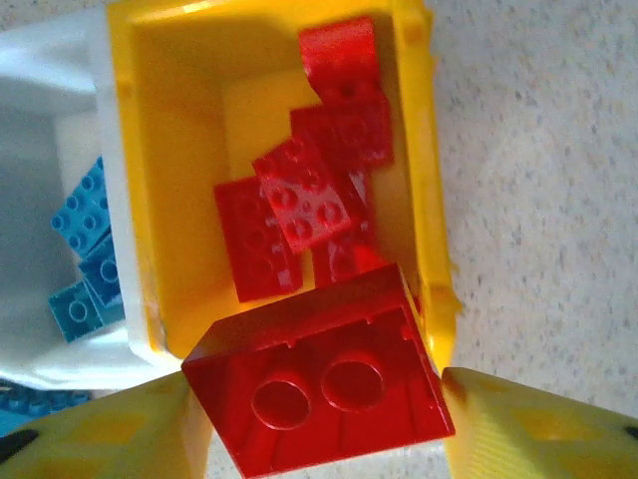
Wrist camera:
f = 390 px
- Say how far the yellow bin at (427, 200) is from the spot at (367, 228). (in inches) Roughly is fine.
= 2
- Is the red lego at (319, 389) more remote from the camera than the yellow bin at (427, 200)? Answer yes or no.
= No.
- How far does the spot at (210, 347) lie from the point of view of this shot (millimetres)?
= 88
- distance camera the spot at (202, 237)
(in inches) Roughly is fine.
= 8
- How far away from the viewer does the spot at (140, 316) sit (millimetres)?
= 160
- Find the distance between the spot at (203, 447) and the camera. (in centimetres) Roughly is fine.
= 9
